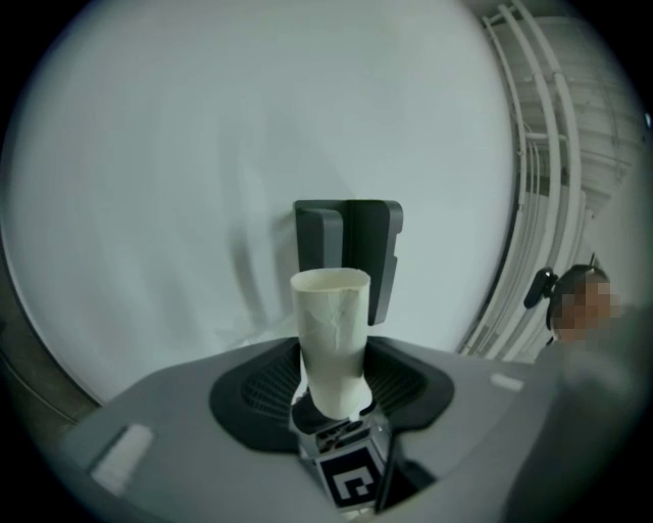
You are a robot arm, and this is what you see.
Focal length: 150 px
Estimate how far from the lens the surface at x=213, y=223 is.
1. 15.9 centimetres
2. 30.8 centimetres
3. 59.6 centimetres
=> 1.
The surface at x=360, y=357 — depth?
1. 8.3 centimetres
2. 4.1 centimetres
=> 1.
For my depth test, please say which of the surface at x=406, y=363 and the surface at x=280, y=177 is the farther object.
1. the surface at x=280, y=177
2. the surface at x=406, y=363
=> 1.
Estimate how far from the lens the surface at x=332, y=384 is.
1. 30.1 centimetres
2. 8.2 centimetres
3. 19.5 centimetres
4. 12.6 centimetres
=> 2.
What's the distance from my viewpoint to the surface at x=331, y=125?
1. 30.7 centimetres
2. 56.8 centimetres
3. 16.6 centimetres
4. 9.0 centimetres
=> 3.
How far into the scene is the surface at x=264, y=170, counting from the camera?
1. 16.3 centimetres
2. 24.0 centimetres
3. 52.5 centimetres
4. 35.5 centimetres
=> 1.
